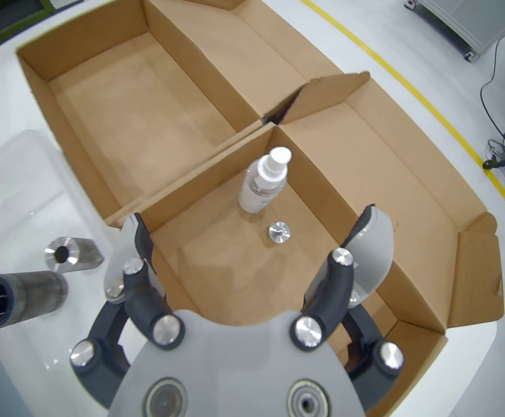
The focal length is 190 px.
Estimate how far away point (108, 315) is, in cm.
7.8
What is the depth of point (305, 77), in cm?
35.2
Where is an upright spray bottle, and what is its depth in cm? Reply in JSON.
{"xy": [263, 186], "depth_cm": 16.8}
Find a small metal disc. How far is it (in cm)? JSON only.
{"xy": [278, 231], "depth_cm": 25.8}
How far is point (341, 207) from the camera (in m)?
0.223
